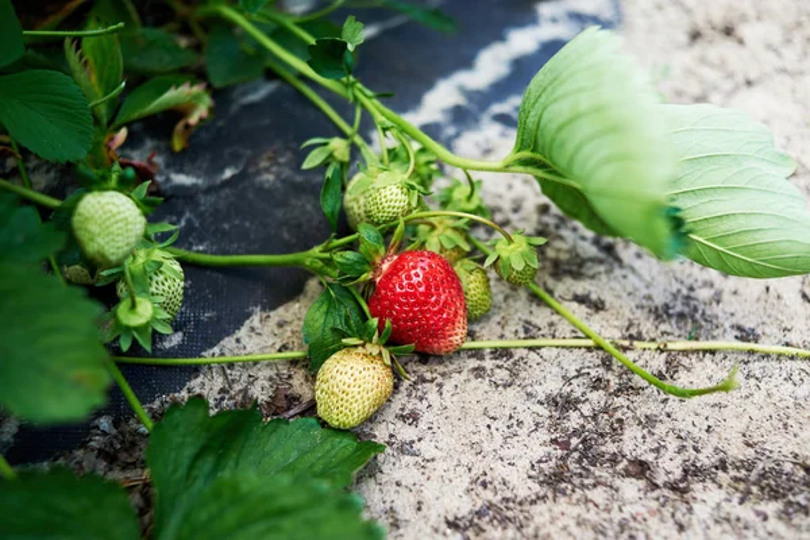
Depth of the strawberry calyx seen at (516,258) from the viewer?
About 33.6 cm.

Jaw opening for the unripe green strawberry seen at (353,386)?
About 2.0 cm.

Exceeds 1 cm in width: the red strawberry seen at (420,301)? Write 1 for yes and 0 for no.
1

